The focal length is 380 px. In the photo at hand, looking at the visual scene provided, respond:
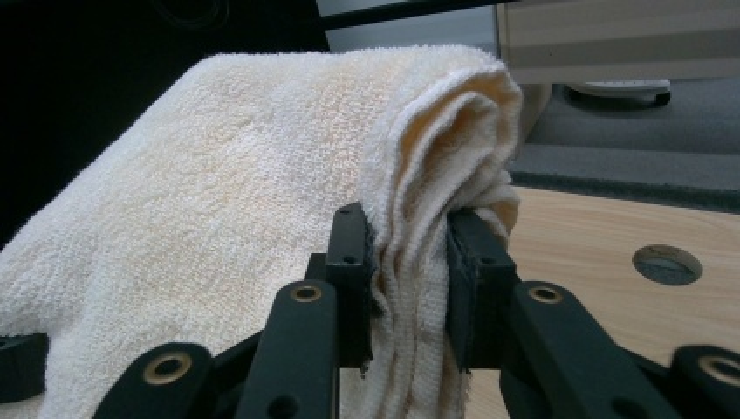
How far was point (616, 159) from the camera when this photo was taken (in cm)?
133.3

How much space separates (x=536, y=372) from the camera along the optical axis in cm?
6.0

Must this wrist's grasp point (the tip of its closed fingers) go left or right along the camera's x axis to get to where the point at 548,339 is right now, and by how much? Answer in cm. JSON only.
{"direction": "right", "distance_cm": 1.9}

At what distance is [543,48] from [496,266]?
54.46 inches

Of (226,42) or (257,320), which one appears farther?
(226,42)

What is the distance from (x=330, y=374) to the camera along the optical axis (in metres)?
0.052

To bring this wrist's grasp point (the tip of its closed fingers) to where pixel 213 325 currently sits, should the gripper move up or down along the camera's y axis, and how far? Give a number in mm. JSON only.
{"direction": "down", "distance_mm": 21}

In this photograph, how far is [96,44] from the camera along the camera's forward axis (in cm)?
101.6

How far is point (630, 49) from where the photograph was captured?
110.0cm

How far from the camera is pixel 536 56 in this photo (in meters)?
1.250

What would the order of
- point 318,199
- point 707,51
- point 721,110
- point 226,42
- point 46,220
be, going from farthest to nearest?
point 721,110 → point 226,42 → point 707,51 → point 46,220 → point 318,199

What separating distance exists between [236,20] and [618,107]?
60.90 inches

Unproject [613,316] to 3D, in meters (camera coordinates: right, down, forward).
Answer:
(0.204, 0.089, 0.313)

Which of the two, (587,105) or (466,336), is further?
(587,105)

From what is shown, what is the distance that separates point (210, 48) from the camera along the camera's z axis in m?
1.225

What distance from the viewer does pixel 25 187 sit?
95.2 cm

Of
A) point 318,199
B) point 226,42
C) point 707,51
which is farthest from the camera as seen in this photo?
point 226,42

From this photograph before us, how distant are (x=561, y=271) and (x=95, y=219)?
1.206 feet

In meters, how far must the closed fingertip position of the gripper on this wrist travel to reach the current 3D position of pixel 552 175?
1.428

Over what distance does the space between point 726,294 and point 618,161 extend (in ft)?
3.966

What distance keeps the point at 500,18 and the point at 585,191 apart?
0.646 m

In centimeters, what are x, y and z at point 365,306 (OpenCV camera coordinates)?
(-0.1, 2.0, 7.7)

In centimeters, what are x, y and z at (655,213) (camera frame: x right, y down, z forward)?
(29.3, 0.3, 38.4)

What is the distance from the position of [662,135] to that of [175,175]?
5.569 feet

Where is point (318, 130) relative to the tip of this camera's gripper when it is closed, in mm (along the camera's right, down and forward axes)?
(-24, -33, 3)

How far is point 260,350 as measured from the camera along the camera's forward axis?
0.184ft

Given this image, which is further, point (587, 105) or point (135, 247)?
point (587, 105)
